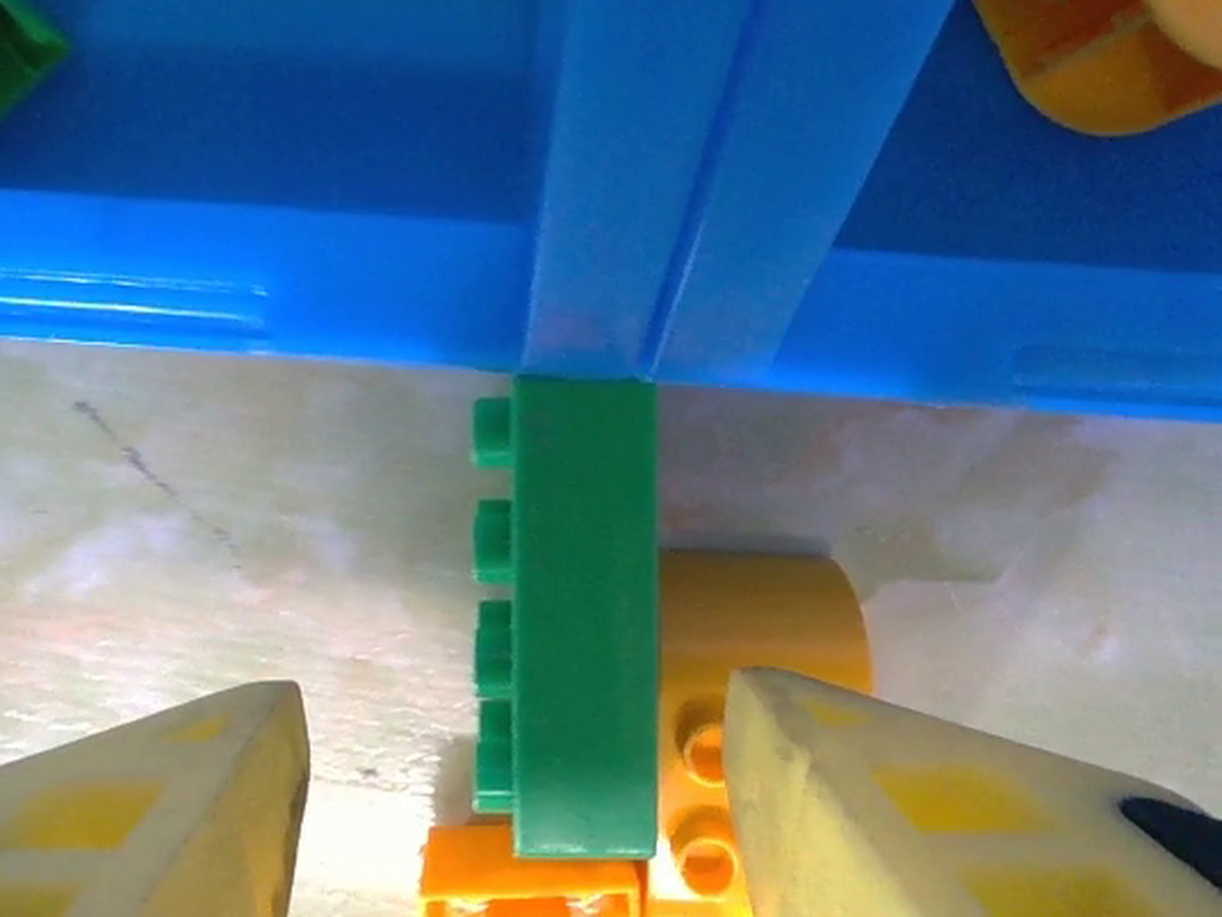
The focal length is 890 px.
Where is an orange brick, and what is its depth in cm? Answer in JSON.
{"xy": [530, 877], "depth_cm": 12.7}
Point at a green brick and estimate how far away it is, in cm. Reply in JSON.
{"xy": [580, 610], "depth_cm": 11.6}
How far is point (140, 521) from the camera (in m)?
0.148
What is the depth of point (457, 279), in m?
0.091
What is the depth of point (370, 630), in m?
0.148
